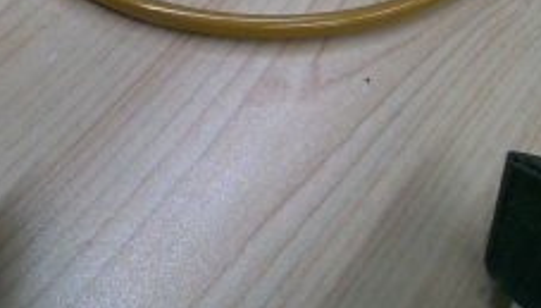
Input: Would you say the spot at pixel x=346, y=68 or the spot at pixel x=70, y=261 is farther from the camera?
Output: the spot at pixel x=346, y=68
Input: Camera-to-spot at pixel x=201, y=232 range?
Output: 10.0 centimetres
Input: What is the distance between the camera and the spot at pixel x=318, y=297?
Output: 9.9 centimetres
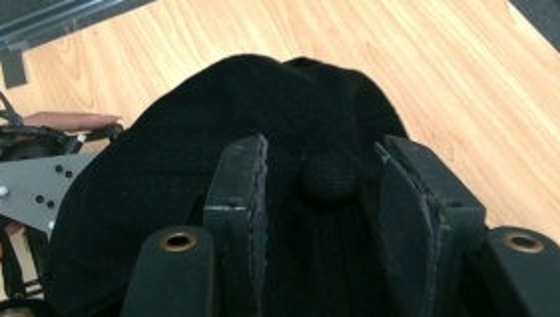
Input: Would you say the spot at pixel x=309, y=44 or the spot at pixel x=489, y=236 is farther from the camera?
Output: the spot at pixel x=309, y=44
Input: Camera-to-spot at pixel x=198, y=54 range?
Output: 45.9 centimetres
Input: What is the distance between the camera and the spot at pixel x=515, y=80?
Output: 45.3 centimetres
